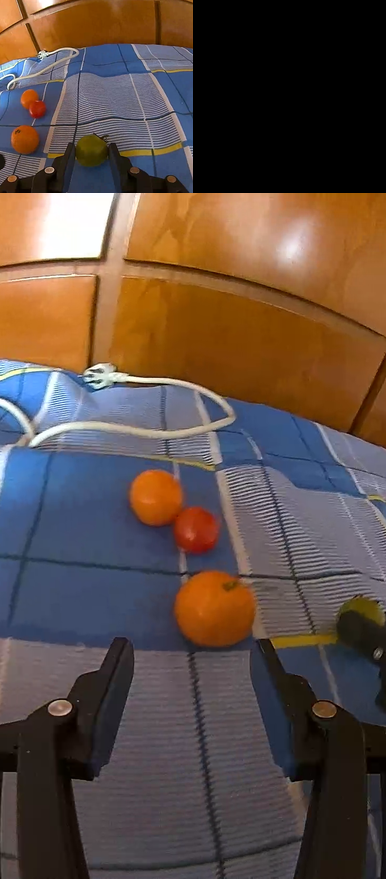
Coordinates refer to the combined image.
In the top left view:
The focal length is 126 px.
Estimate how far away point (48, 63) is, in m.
0.30
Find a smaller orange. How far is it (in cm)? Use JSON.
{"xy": [29, 98], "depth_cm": 19.8}
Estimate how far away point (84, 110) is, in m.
0.17
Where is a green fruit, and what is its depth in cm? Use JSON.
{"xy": [92, 150], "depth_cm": 11.2}
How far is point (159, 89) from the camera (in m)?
0.18
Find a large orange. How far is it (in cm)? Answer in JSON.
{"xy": [24, 139], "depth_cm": 13.5}
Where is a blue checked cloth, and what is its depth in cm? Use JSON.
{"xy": [155, 103], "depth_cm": 16.3}
